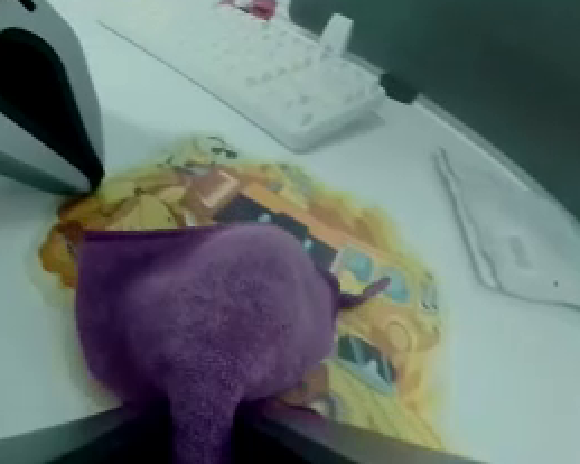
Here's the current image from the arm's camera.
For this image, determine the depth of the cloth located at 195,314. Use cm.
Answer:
11.7 cm
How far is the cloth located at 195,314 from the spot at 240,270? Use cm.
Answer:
2.6 cm
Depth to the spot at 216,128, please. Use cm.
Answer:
26.0 cm
